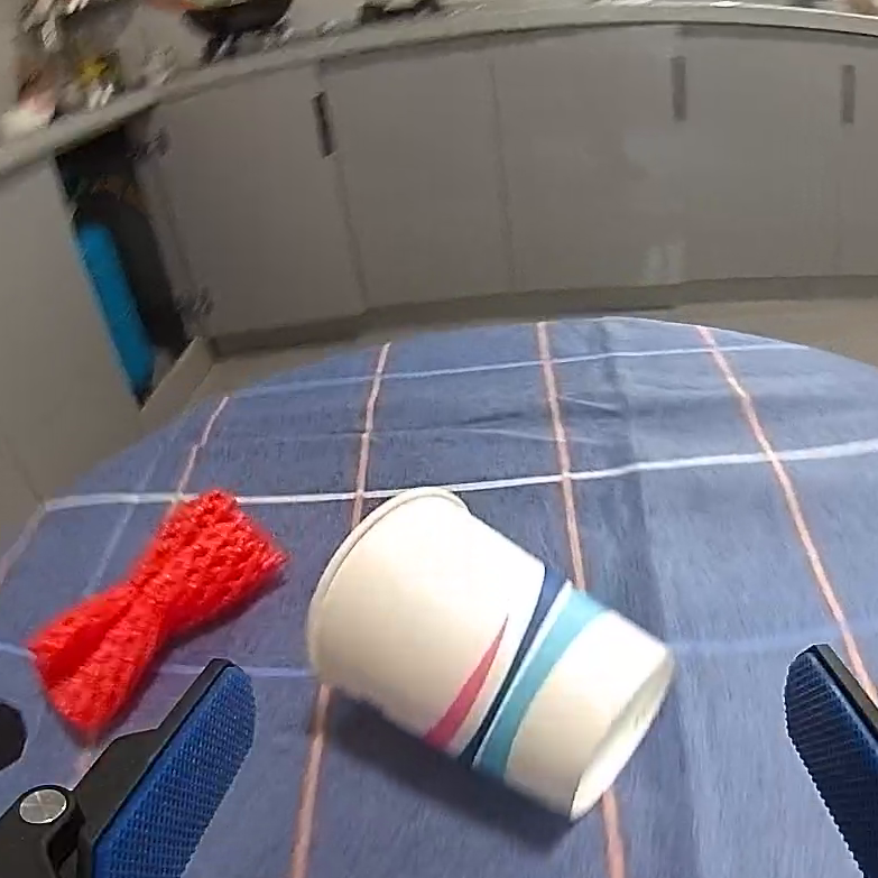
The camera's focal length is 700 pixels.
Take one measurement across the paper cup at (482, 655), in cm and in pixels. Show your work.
True size ~ 5.8 cm
Endpoints: (427, 744), (542, 562)
Size in pixels = sqrt((542 - 427)**2 + (744 - 562)**2) = 215 px
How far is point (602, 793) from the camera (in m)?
0.181
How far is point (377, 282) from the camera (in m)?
1.671
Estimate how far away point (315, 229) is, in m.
1.568
